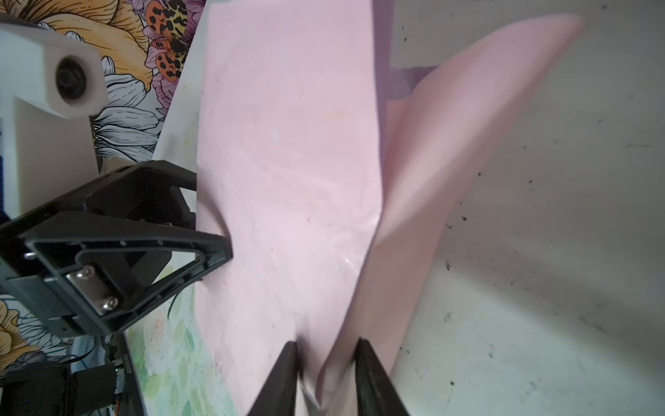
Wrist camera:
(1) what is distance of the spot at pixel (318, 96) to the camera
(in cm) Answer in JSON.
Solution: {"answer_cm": 6.7}
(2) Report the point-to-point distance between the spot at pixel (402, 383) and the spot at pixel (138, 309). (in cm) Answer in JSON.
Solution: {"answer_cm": 17.1}
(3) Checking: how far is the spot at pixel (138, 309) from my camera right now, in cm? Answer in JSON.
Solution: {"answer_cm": 13.2}
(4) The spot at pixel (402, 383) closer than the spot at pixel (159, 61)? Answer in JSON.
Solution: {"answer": true}
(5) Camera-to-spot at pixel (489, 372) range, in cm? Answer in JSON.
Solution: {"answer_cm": 13.3}
